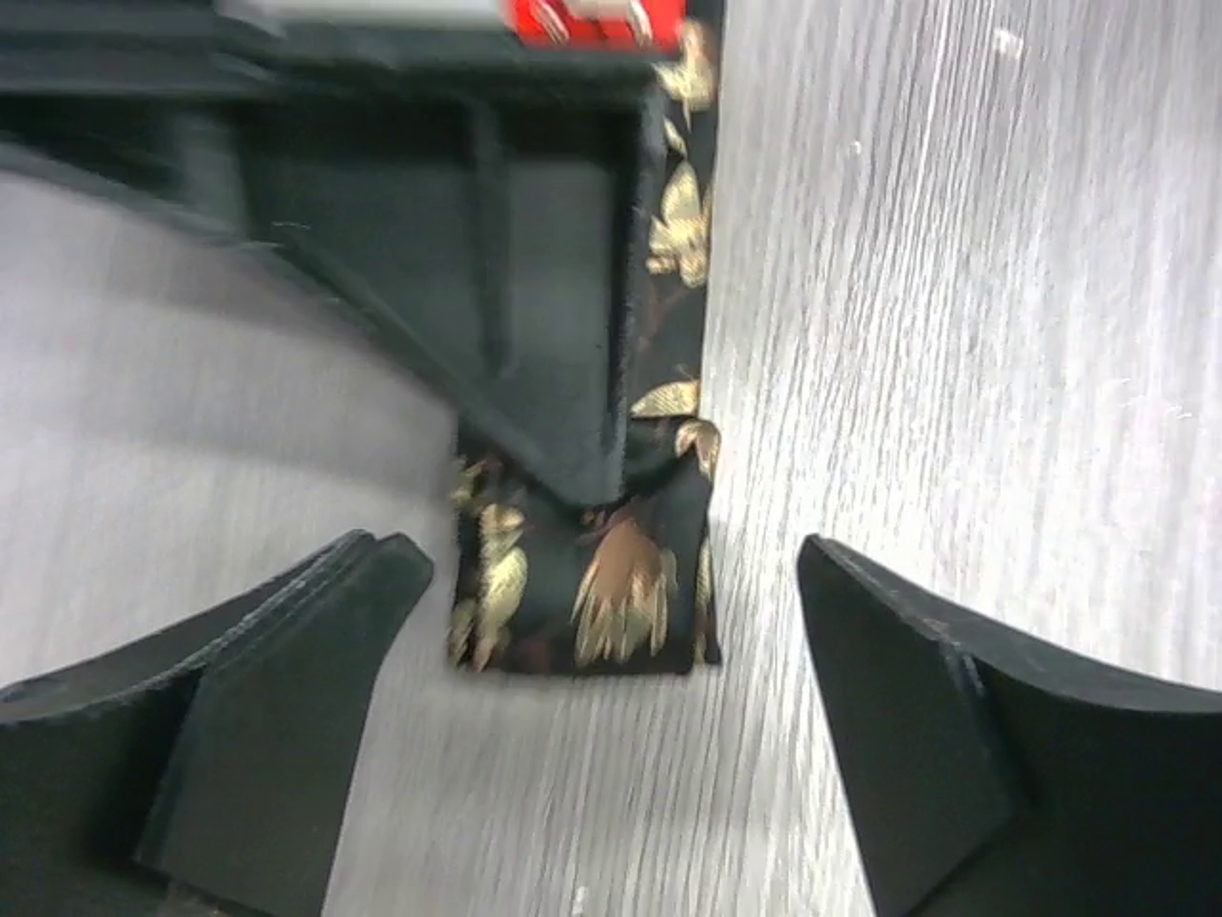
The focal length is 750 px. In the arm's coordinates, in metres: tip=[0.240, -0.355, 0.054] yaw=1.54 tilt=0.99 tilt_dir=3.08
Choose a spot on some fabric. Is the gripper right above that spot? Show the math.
Fabric: pixel (569, 591)
Where the gripper would land: (590, 553)
Error right in the picture ≈ -0.005 m
Error up in the picture ≈ -0.009 m
Picture right, in the arm's axes = (cos(yaw), sin(yaw)) = (cos(1.54), sin(1.54)) = (0.031, 1.000)
Picture up, in the arm's axes = (-sin(yaw), cos(yaw)) = (-1.000, 0.031)
Move = error right · picture right + error up · picture up = -0.005 · (0.031, 1.000) + (-0.009) · (-1.000, 0.031) = (0.009, -0.005) m
New position = tip + move = (0.240, -0.355) + (0.009, -0.005) = (0.249, -0.360) m
Length of the move = √(0.009² + (-0.005)²) = 0.010 m
Lined up (within 0.02 m)? 0.010 < 0.02, so yes
